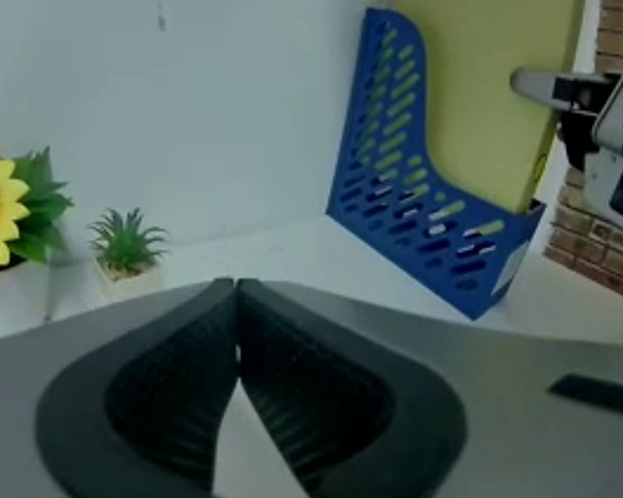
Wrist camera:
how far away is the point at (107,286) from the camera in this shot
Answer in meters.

0.285 meters

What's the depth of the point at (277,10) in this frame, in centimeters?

32.4 centimeters

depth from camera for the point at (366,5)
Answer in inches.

15.8 inches

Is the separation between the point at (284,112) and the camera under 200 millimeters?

No

